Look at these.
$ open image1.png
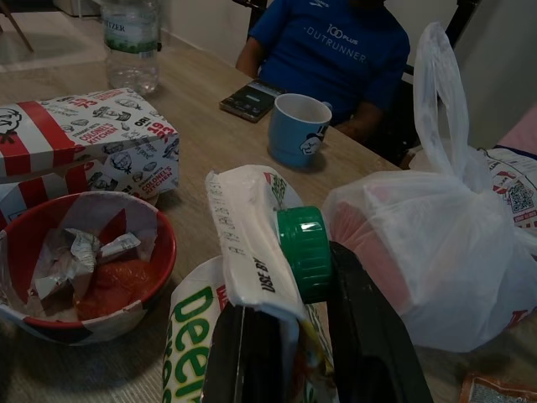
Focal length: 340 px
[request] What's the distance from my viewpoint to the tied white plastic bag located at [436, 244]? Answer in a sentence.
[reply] The tied white plastic bag located at [436, 244] sits 28 cm from the camera.
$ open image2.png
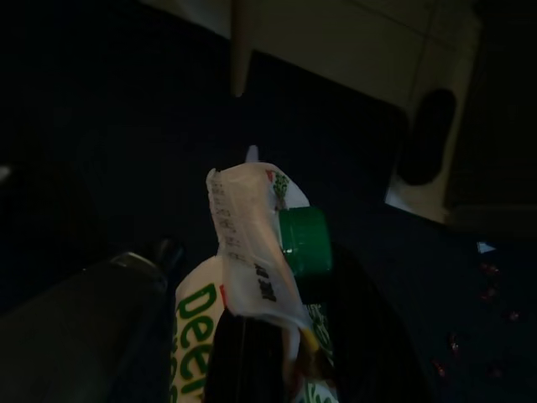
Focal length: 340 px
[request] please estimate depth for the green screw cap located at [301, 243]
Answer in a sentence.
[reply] From where the picture was taken, the green screw cap located at [301, 243] is about 8 cm away.
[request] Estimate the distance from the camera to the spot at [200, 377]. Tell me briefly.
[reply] The spot at [200, 377] sits 9 cm from the camera.
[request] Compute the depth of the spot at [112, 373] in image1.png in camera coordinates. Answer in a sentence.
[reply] The depth of the spot at [112, 373] in image1.png is 26 cm.
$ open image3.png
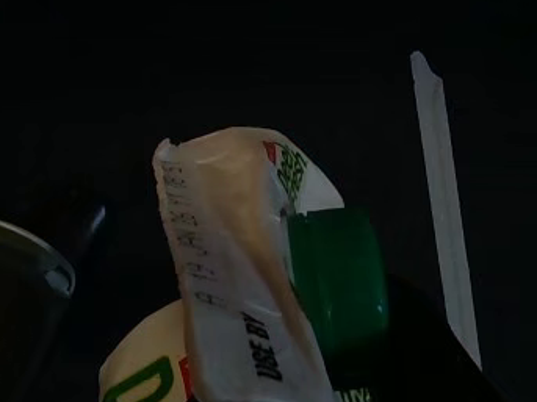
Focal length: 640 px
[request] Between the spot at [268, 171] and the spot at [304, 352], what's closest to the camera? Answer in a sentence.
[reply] Of the spot at [268, 171] and the spot at [304, 352], nearest the camera position is the spot at [304, 352].
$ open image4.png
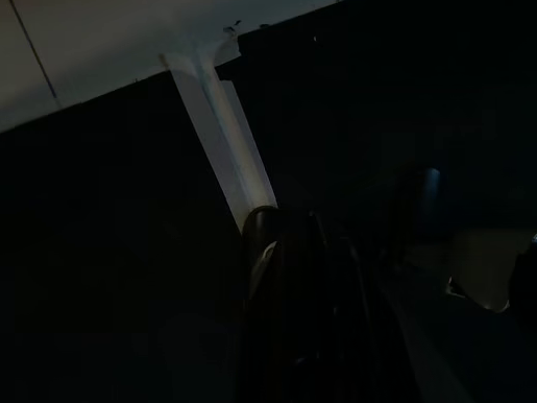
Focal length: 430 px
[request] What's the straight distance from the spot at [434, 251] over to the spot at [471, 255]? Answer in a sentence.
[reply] The segment joining the spot at [434, 251] and the spot at [471, 255] has a length of 10 cm.
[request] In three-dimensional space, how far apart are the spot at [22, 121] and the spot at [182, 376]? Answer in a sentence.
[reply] Measured point to point, the spot at [22, 121] and the spot at [182, 376] are 48 cm apart.
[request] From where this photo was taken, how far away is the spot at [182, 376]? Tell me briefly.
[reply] The depth at the spot at [182, 376] is 73 cm.
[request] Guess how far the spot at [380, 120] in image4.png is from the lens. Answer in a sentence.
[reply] From where the picture was taken, the spot at [380, 120] in image4.png is about 68 cm away.
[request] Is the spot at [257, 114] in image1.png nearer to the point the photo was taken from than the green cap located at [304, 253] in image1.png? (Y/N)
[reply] N
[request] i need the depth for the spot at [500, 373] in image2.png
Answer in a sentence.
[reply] The estimated depth of the spot at [500, 373] in image2.png from the camera is 78 cm.
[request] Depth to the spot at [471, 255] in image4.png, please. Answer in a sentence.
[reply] The camera is separated from the spot at [471, 255] in image4.png by 48 cm.
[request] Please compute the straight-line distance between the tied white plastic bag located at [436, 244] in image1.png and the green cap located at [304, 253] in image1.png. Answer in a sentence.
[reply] The estimated distance from the green cap located at [304, 253] in image1.png to the tied white plastic bag located at [436, 244] in image1.png is 24 cm.
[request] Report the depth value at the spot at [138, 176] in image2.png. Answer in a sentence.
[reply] The range from the camera to the spot at [138, 176] in image2.png is 62 cm.
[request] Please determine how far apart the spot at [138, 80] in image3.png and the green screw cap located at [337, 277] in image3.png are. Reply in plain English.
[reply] Straight-line distance, the spot at [138, 80] in image3.png to the green screw cap located at [337, 277] in image3.png: 61 cm.
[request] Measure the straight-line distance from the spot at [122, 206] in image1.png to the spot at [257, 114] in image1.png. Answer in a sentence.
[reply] Measured point to point, the spot at [122, 206] in image1.png and the spot at [257, 114] in image1.png are 35 cm apart.
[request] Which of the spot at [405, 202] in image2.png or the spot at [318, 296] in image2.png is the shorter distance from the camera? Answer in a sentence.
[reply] Looking at the spot at [405, 202] in image2.png and the spot at [318, 296] in image2.png, the camera sits closer to the spot at [318, 296] in image2.png.
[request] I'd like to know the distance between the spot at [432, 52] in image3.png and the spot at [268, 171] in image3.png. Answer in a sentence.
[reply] The straight-line distance between the spot at [432, 52] in image3.png and the spot at [268, 171] in image3.png is 64 cm.
